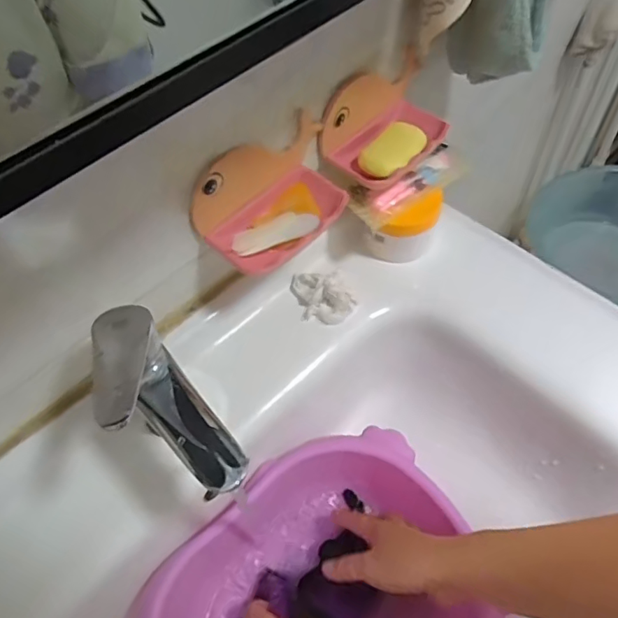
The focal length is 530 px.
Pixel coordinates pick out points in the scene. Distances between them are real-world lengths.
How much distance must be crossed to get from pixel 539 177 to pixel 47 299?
3.120ft

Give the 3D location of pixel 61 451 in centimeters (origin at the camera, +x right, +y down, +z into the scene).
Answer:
(-21.9, 12.6, 47.0)

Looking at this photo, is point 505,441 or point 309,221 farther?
point 505,441

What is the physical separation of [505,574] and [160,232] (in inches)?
15.10

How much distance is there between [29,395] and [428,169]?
0.441 metres

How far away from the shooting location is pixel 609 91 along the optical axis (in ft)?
3.020

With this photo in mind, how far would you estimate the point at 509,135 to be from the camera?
959 mm

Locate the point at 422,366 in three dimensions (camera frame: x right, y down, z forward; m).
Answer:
(0.123, 0.062, 0.574)

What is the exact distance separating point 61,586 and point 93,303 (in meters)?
0.244

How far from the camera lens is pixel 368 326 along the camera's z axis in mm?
586

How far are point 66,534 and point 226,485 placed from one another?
0.208m

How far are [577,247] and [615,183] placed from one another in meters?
0.147

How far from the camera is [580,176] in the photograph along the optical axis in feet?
3.480

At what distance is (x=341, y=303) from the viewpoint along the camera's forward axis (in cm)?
55.2

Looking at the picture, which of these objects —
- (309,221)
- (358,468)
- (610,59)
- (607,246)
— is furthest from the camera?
(607,246)

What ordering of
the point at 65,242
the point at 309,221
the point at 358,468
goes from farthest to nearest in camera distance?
the point at 358,468 > the point at 309,221 > the point at 65,242

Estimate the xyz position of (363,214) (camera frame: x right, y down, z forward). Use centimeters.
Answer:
(5.6, -9.6, 54.0)

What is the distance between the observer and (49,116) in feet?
1.821

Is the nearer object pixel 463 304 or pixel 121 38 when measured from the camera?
pixel 121 38

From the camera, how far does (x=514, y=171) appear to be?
1.035m

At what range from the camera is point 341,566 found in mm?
450

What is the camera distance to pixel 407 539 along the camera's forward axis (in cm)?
42.4

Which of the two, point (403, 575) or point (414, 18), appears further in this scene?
point (414, 18)
